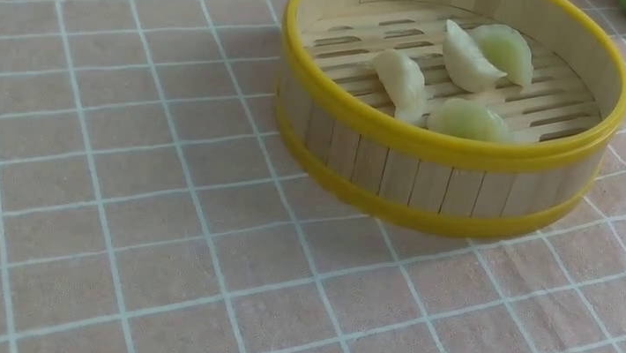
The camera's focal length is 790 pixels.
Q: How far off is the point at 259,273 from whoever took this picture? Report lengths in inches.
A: 16.9 in.
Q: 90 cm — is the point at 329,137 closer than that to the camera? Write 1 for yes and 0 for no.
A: 1
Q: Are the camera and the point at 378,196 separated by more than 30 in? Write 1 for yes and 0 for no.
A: 0
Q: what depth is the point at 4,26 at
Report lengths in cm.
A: 55.9 cm.
